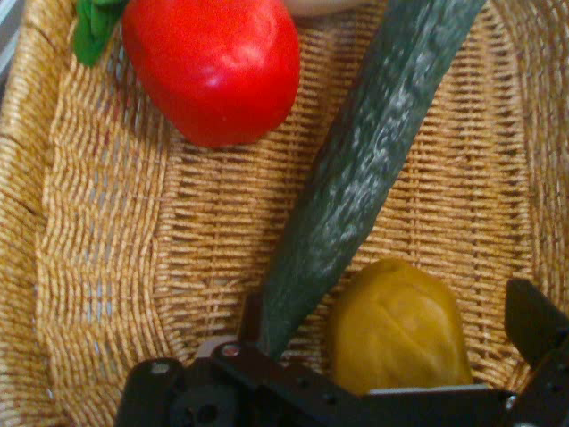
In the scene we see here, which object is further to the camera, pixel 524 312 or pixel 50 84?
pixel 50 84

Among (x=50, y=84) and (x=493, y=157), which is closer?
(x=50, y=84)

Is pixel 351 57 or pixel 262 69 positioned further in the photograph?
pixel 351 57

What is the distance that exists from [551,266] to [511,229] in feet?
0.078

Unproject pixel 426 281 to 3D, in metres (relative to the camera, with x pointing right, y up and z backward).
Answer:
(0.052, -0.025, -0.199)

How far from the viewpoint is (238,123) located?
227mm

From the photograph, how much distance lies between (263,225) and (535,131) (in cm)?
14.1

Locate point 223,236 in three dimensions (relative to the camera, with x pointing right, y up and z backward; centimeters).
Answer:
(-2.8, -1.0, -24.6)

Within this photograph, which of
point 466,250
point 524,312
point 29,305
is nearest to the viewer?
point 524,312

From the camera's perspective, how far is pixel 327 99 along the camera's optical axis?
10.63 inches

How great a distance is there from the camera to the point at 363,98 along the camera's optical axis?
0.223 metres

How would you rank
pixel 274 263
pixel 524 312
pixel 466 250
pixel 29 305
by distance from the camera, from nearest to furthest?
pixel 524 312 → pixel 29 305 → pixel 274 263 → pixel 466 250

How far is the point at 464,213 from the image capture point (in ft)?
0.835

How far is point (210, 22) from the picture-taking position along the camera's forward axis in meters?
0.211

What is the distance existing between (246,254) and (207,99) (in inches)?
2.81

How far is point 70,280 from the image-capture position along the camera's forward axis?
0.210 metres

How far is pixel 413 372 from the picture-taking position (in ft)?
0.584

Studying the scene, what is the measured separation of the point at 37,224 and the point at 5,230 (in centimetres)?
1.8

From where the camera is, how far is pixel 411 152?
0.263m

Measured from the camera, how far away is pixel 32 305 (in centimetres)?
19.3

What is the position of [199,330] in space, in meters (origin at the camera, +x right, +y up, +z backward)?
(-0.037, -0.051, -0.233)

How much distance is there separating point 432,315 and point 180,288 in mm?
108

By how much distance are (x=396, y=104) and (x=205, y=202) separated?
0.096 meters
